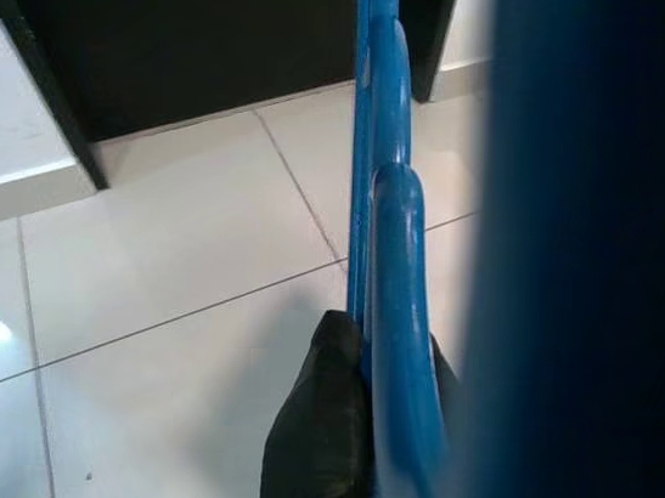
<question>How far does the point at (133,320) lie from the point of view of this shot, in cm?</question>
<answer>86.3cm</answer>
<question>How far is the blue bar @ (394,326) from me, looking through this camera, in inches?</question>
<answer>2.8in</answer>
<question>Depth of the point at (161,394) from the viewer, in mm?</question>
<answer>810mm</answer>
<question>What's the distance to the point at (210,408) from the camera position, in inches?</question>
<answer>31.6in</answer>
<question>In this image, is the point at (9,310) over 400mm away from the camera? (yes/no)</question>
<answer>yes</answer>
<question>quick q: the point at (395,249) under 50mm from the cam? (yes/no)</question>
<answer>no</answer>
